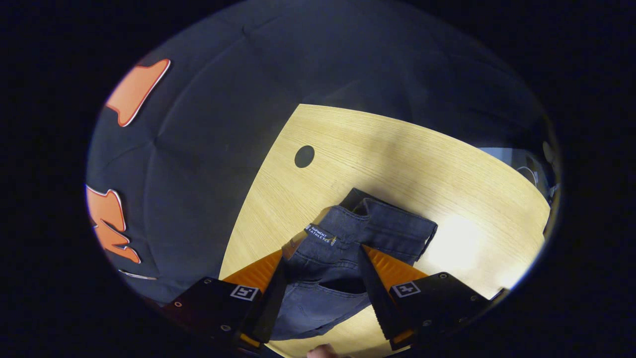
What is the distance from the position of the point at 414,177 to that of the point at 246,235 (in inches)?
17.77

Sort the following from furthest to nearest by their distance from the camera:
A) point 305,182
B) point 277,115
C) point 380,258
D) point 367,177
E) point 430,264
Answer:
point 277,115 → point 305,182 → point 367,177 → point 430,264 → point 380,258

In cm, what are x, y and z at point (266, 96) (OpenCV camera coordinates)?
(-14.6, -27.1, 36.7)

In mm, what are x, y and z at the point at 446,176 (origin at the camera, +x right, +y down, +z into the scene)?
(179, -10, 172)

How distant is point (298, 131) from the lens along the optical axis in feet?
1.291

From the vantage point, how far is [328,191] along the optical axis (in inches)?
11.23

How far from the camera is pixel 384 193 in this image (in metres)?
0.222

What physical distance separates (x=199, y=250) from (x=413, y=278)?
2.232ft

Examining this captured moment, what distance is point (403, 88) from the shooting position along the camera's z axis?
0.454m

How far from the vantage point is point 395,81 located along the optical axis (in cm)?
42.4

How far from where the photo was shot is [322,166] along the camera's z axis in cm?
30.9

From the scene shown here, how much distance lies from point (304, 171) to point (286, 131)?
0.592 ft

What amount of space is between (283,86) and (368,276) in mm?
506

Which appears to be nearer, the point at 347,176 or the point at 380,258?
the point at 380,258

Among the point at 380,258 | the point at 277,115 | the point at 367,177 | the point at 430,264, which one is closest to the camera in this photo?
the point at 380,258

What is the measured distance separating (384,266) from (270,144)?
47.5cm

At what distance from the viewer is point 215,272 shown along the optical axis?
53.4 centimetres

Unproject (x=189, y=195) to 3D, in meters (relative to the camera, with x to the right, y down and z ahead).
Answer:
(-0.378, 0.042, 0.355)

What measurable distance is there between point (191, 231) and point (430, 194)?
0.647 m

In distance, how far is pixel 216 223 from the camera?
1.468ft

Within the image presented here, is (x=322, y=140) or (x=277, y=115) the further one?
(x=277, y=115)

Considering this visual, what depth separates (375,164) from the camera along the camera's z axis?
9.63 inches

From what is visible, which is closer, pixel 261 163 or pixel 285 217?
pixel 285 217
